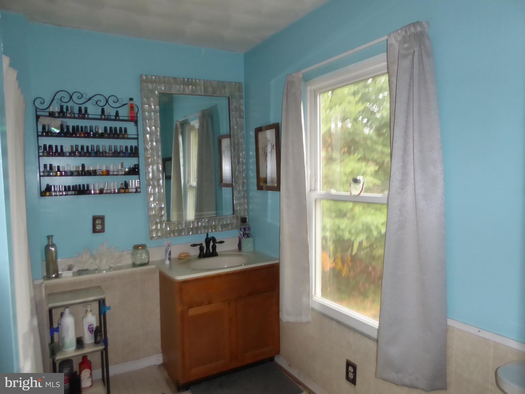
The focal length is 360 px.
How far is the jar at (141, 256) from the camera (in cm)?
261.2
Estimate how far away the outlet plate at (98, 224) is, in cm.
253.7
